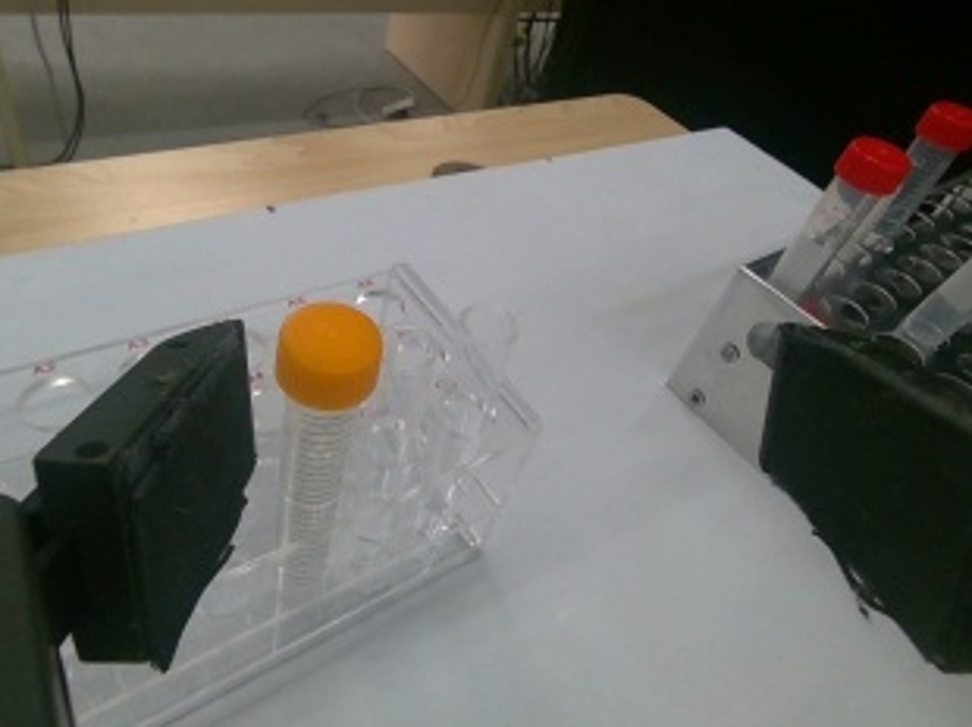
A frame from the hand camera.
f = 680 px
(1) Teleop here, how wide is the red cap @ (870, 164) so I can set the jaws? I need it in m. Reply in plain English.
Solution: To grasp the red cap @ (870, 164), the gripper must open about 0.019 m.
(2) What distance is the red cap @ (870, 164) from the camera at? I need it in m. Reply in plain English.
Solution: The estimated depth of the red cap @ (870, 164) from the camera is 0.229 m.
